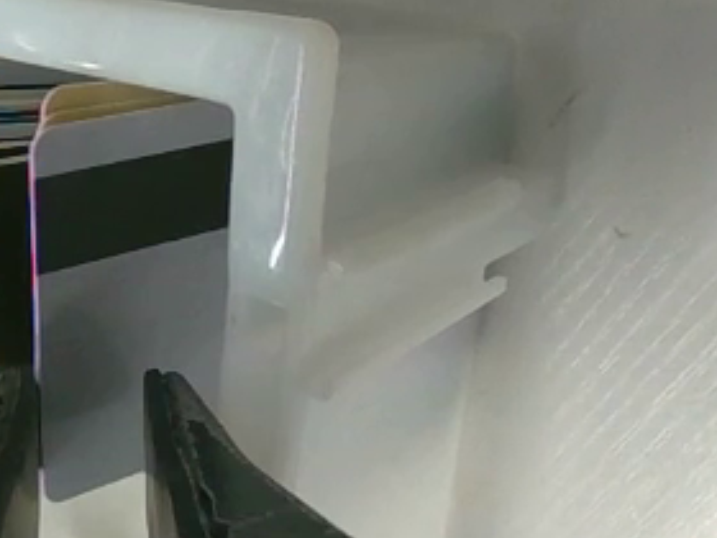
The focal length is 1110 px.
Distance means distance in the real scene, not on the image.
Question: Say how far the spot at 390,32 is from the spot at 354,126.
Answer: Taking depth into account, the spot at 390,32 and the spot at 354,126 are 4.3 cm apart.

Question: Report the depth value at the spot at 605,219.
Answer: The distance from the camera to the spot at 605,219 is 19.1 cm.

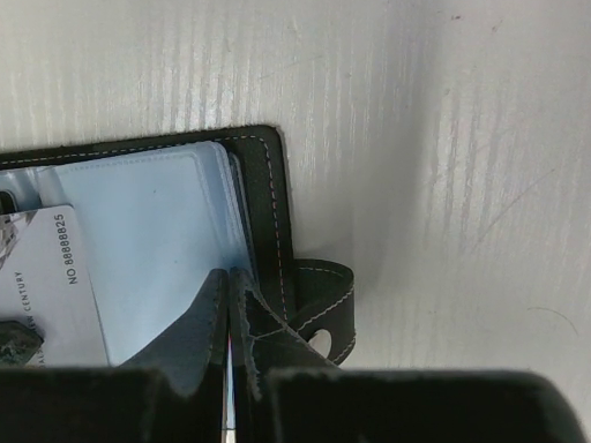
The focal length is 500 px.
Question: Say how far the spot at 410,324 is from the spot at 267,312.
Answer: Taking depth into account, the spot at 410,324 and the spot at 267,312 are 6.2 cm apart.

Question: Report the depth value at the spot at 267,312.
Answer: The distance from the camera to the spot at 267,312 is 10.7 cm.

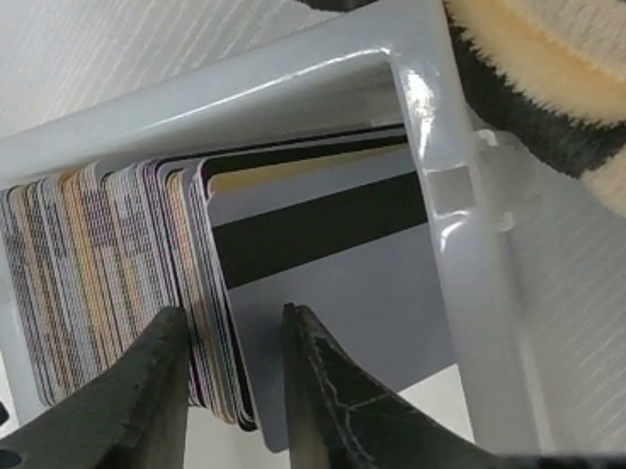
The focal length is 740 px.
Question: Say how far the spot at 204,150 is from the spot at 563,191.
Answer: Taking depth into account, the spot at 204,150 and the spot at 563,191 are 9.7 cm apart.

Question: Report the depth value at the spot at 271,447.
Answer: The distance from the camera to the spot at 271,447 is 14.7 cm.

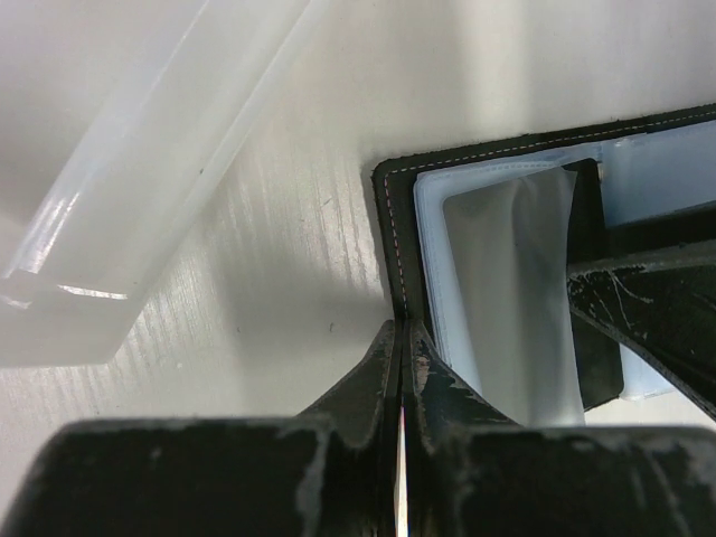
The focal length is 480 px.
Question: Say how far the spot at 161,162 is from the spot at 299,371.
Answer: Taking depth into account, the spot at 161,162 and the spot at 299,371 are 6.9 cm apart.

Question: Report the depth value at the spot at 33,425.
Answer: The distance from the camera to the spot at 33,425 is 13.2 cm.

